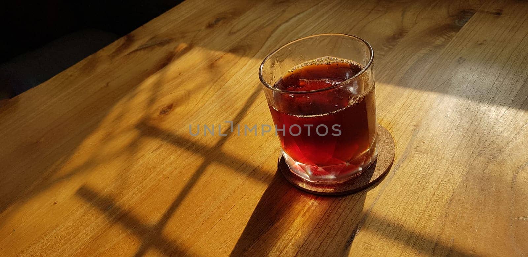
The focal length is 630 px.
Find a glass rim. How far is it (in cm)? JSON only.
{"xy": [318, 90], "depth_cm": 42.4}
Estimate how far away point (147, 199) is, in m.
0.505
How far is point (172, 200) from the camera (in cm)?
49.7
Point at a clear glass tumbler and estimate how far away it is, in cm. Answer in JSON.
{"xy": [323, 105], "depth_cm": 44.1}
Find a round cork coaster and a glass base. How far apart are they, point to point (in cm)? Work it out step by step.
Round cork coaster: pixel (352, 182), depth ≈ 46.9 cm
Glass base: pixel (333, 169), depth ≈ 47.1 cm
Offset in the image plane ≈ 1.7 cm
Depth offset = 47.1 − 46.9 = 0.2 cm
Distance = √(offset in the image plane² + depth offset²) = √(1.7² + 0.2²) = 1.7 cm
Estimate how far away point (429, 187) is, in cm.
45.1
